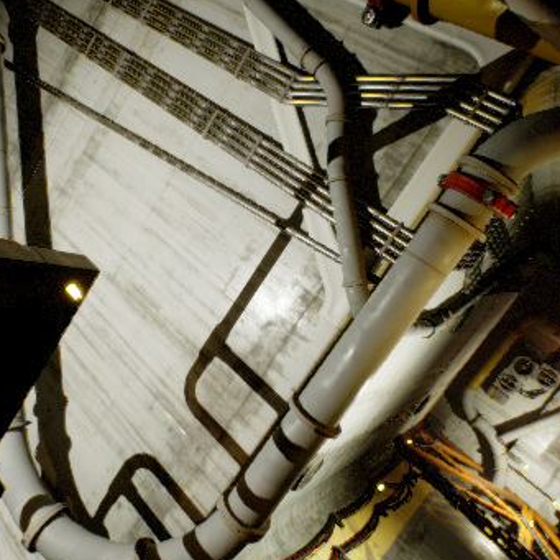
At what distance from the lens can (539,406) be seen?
21483 mm

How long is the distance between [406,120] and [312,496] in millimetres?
8537

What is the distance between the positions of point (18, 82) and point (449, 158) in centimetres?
785

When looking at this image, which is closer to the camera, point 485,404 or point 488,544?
point 488,544

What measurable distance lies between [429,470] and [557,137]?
15.2 metres

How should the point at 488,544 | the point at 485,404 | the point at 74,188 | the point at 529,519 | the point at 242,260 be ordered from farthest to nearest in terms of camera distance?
the point at 485,404 > the point at 529,519 > the point at 488,544 > the point at 74,188 > the point at 242,260

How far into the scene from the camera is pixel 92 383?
7783 mm

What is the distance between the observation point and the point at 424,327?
8.26 meters

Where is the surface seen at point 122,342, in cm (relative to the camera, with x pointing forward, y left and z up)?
(760, 233, -90)

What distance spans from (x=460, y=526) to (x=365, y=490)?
3674mm

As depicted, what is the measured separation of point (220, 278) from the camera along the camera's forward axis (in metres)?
6.97

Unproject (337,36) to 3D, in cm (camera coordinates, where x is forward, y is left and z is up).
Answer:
(652, -71, 306)

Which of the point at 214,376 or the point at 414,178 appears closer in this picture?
the point at 414,178

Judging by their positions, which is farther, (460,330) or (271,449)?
(460,330)

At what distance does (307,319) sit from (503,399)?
17938 millimetres

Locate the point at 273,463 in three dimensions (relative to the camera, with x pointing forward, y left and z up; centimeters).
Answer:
(579, 9, -197)

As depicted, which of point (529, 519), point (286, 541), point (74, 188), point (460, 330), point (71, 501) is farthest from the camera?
point (529, 519)

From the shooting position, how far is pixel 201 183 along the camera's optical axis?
7.24 meters

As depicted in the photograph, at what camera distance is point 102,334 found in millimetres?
7784

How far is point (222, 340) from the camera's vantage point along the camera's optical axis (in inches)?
271

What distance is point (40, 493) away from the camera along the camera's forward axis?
6742 millimetres

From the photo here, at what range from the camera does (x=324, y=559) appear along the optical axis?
10310 mm

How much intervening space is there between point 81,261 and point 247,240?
321 cm
